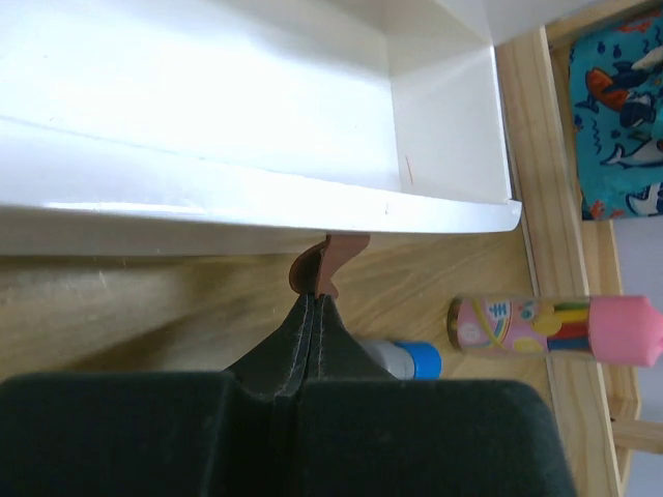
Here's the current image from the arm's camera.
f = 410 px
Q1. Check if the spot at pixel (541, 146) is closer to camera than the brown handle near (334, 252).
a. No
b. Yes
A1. a. No

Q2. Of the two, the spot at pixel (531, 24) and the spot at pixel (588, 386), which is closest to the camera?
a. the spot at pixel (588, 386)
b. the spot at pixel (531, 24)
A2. b. the spot at pixel (531, 24)

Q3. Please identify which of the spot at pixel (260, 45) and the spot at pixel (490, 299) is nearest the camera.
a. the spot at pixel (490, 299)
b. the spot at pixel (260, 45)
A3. b. the spot at pixel (260, 45)

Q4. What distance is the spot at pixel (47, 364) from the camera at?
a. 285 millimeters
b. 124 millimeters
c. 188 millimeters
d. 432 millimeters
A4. b. 124 millimeters

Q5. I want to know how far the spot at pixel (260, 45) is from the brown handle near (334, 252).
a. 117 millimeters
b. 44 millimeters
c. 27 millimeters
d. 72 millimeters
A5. a. 117 millimeters

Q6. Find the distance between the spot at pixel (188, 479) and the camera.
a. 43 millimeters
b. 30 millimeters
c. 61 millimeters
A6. b. 30 millimeters

